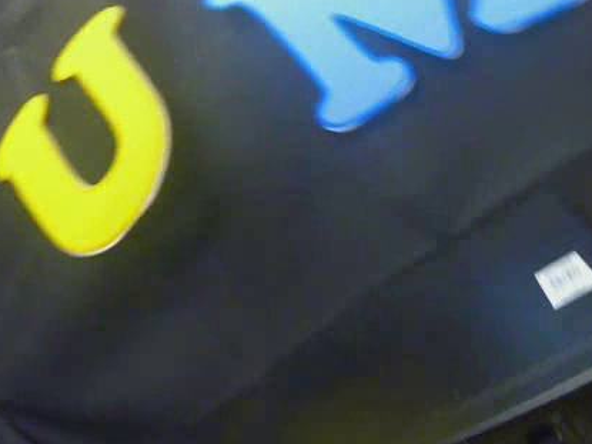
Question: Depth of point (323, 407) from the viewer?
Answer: 30.1 centimetres

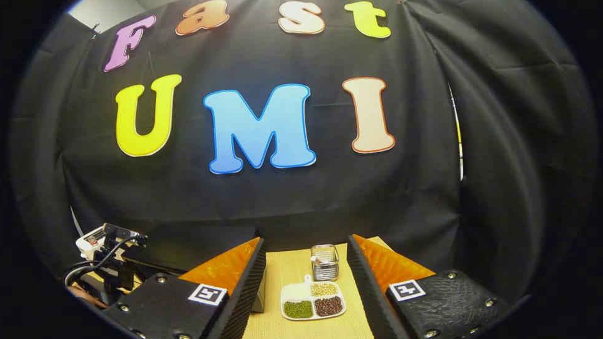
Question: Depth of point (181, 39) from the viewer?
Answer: 53.2 centimetres

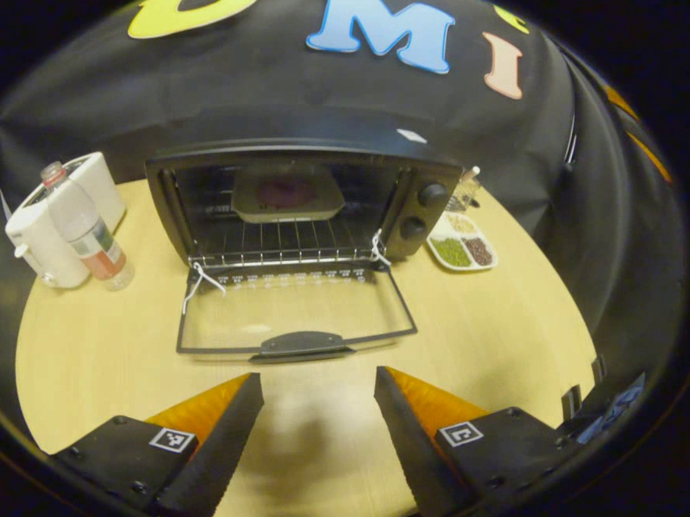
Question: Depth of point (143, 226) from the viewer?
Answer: 34.9 centimetres

